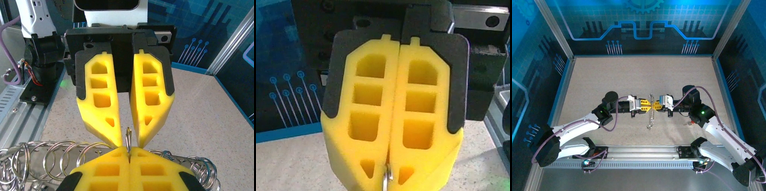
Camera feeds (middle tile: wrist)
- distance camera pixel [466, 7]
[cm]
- approximately 14 cm
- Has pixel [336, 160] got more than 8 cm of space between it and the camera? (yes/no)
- yes
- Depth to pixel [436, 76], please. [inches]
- approximately 4 in
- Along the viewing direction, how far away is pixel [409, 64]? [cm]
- approximately 11 cm
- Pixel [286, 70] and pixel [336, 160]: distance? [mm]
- approximately 641 mm
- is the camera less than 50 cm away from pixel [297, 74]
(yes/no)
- no
